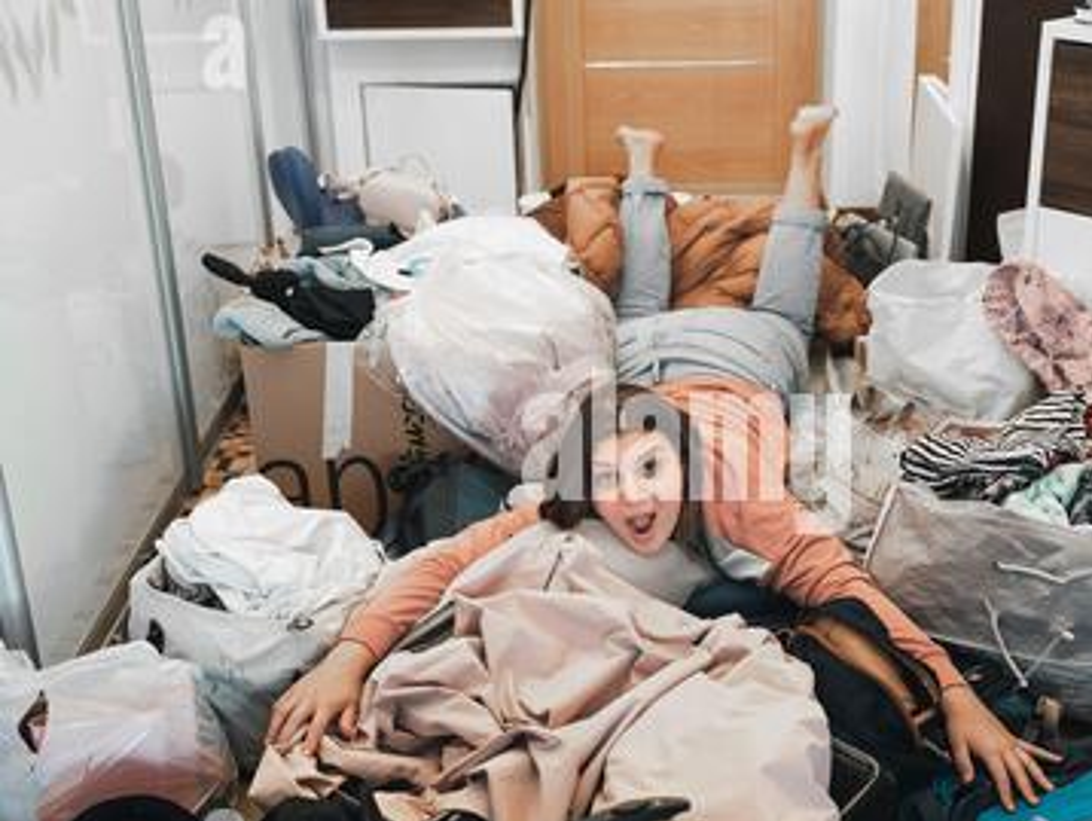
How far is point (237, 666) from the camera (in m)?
1.957
